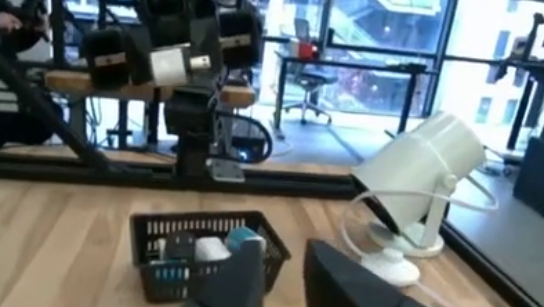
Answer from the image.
Prompt: Give me the range from the camera to pixel <307, 93>. Use m. Reply in plain English.
Response: The image puts pixel <307, 93> at a depth of 4.34 m.

Prompt: For this image, determine the depth of pixel <213, 215>. Use m. Reply in plain English.
Response: Measured from the camera, pixel <213, 215> is 0.52 m away.

Prompt: Quick one: depth of pixel <276, 82> (m)? Reply in plain English.
Response: The estimated depth of pixel <276, 82> from the camera is 4.20 m.

Prompt: Estimate depth: pixel <350, 94>. Use m. Reply in plain English.
Response: Looking through the camera, pixel <350, 94> is about 4.40 m away.

Prompt: Which of pixel <287, 181> and pixel <343, 107> is at the front, depth-wise? Reply in plain English.
Response: Comparing pixel <287, 181> and pixel <343, 107>, the smaller distance from the camera belongs to pixel <287, 181>.

Prompt: How far does the camera sit from pixel <439, 54> (m)? Reply in plain English.
Response: From the viewpoint of this photo, pixel <439, 54> is 4.40 m away.

